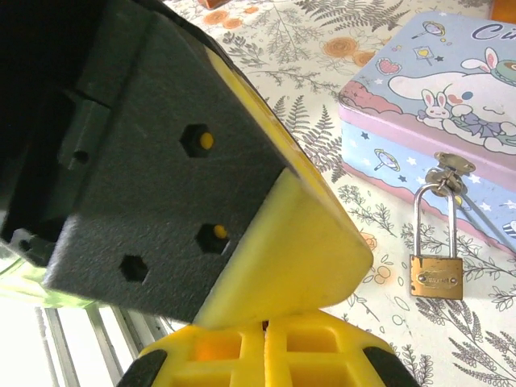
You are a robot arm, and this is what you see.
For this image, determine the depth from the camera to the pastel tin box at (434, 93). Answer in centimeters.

Around 20.4 centimeters.

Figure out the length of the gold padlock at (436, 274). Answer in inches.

About 2.8 inches, I think.

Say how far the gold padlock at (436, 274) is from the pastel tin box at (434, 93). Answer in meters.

I get 0.117 meters.

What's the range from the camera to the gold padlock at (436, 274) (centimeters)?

Approximately 19.5 centimeters.

